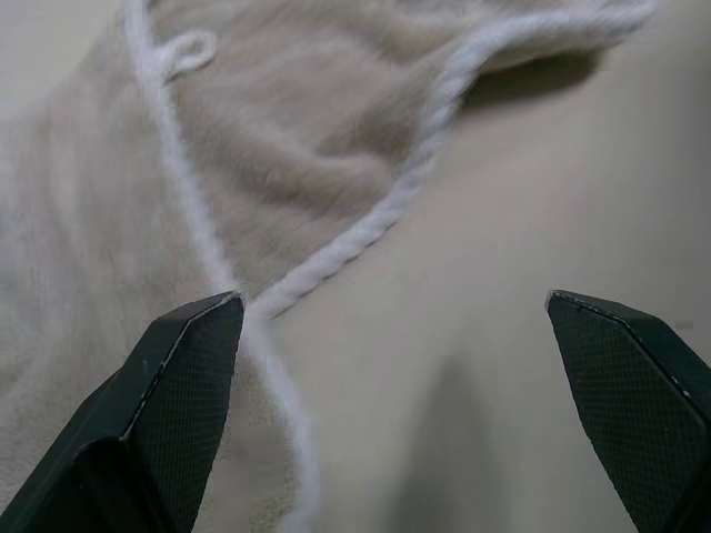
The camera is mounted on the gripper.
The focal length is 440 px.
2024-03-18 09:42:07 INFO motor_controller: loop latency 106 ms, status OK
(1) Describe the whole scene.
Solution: A soft beige cloth with white, rope-like trim lies on a plain pale surface, covering the left and upper part of the view. A small white loop sticks out from the trim near the top left. Two dark gripper fingers with textured inner faces reach in from the lower left and the right, and the left one is over the cloth.
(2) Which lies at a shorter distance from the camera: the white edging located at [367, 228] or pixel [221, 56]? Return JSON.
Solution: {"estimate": "white edging located at [367, 228]"}
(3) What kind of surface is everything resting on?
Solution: A plain, smooth, pale surface
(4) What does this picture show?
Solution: It shows a robot gripper's two dark fingers open near a beige fabric item with white corded trim on a light surface.
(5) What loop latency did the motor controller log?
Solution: The logged loop latency was 106 ms.
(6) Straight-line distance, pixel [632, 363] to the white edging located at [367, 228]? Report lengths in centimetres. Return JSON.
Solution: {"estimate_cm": 9.5}
